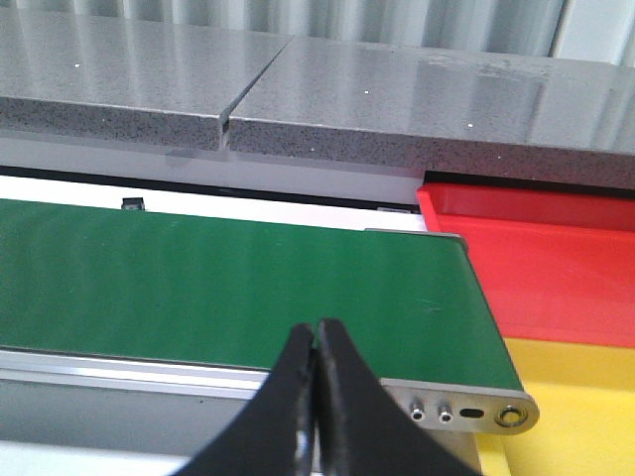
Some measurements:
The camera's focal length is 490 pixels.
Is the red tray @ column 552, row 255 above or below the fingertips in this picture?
Above.
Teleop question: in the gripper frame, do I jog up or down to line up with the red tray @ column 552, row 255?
Down.
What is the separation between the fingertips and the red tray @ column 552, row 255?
About 17.6 inches.
